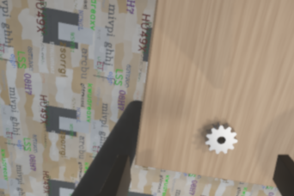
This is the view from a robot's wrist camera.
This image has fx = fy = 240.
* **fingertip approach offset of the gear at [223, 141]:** 2.7 inches
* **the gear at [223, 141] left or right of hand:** right
